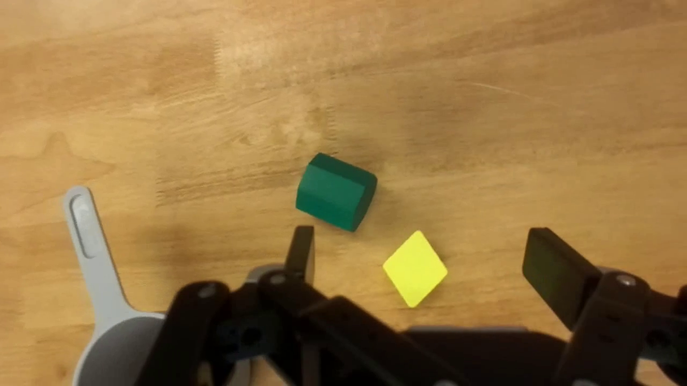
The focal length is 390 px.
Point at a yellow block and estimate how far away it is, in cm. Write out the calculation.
Location: (415, 269)
Edge pixels: (399, 247), (430, 292)
Apparent span = sqrt((430 - 399)^2 + (292 - 247)^2) = 55 px
True span: about 2.9 cm
Distance = focal length * true span / apparent span = 390 * 2.9 / 55 = 20.6 cm
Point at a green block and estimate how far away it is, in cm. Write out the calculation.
Location: (337, 191)
Edge pixels: (323, 221), (347, 163)
Apparent span = sqrt((347 - 323)^2 + (221 - 163)^2) = 63 px
True span: about 3.7 cm
Distance = focal length * true span / apparent span = 390 * 3.7 / 63 = 22.9 cm
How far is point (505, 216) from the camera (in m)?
0.24
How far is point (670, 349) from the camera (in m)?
0.11
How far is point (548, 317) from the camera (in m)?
0.23
